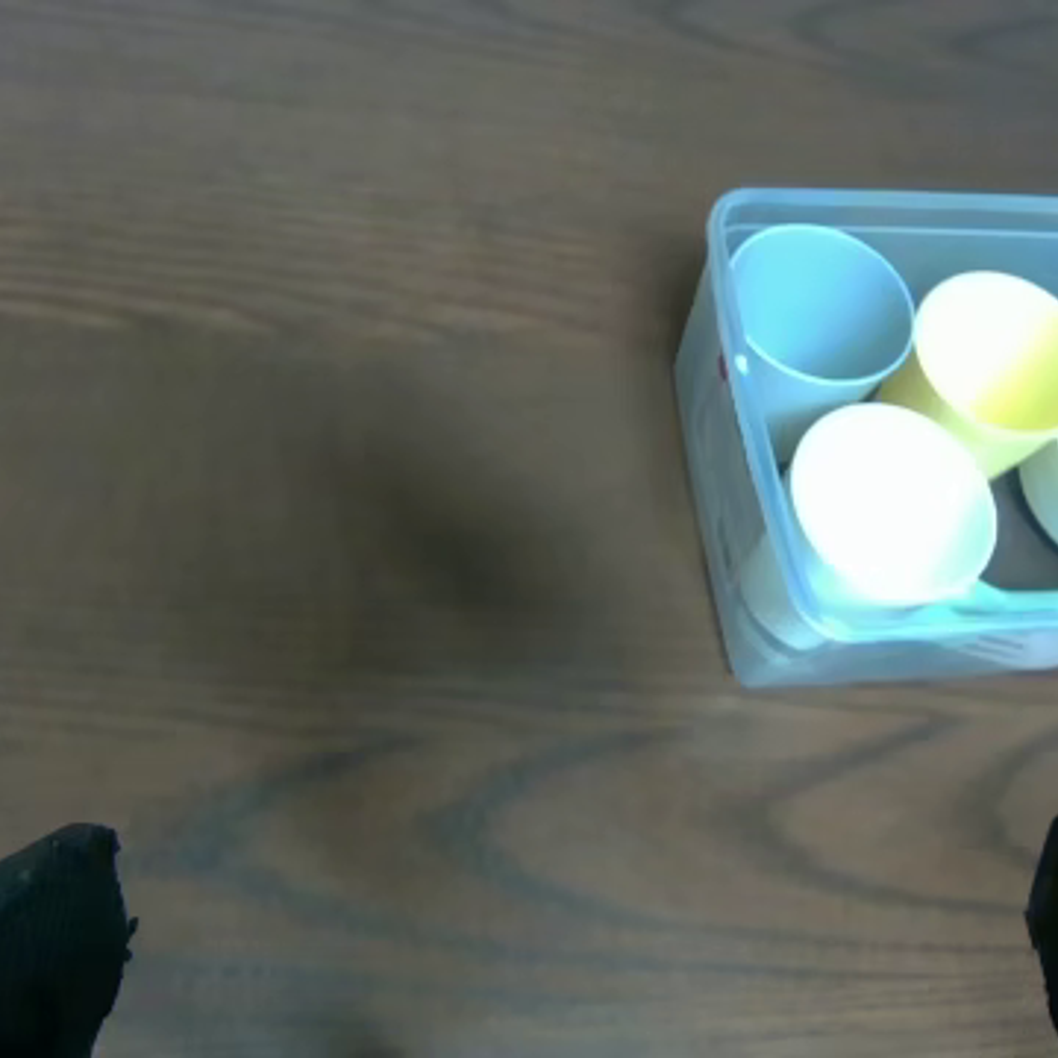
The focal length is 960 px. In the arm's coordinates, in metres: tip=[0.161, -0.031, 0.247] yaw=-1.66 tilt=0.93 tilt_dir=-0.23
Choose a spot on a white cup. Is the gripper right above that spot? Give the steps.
White cup: at (824, 298)
Where the gripper would land: (422, 963)
Error right in the picture ≈ 0.143 m
Error up in the picture ≈ 0.249 m
Picture right, in the arm's axes = (cos(yaw), sin(yaw)) = (cos(-1.66), sin(-1.66)) = (-0.089, -0.996)
Picture up, in the arm's axes = (-sin(yaw), cos(yaw)) = (0.996, -0.089)
Move = error right · picture right + error up · picture up = 0.143 · (-0.089, -0.996) + 0.249 · (0.996, -0.089) = (0.235, -0.165) m
Target = tip + move = (0.161, -0.031) + (0.235, -0.165) = (0.396, -0.196) m
Length of the move = √(0.235² + (-0.165)²) = 0.287 m
Lined up (within 0.02 m)? 0.287 ≥ 0.02, so no
